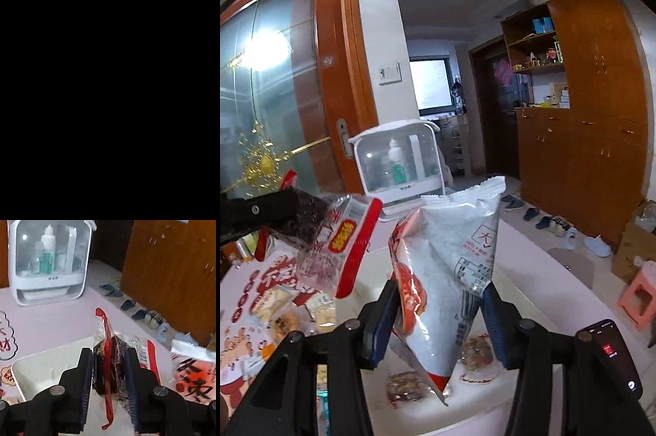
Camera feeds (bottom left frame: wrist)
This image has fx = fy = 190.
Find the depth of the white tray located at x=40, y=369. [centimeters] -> About 36 centimeters.
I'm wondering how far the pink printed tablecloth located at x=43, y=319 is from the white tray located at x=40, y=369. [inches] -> About 10 inches apart.
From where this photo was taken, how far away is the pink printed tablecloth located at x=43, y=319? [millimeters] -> Maybe 569 millimeters.
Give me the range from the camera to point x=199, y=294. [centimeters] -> 165 centimeters or so.
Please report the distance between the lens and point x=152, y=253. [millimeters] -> Depth: 1947 millimeters.
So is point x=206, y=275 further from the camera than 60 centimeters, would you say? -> Yes.
